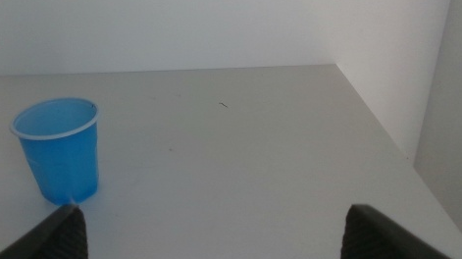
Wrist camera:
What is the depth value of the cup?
35.0 centimeters.
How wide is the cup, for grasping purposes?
6.1 centimeters.
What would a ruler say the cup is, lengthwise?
9.2 centimeters.
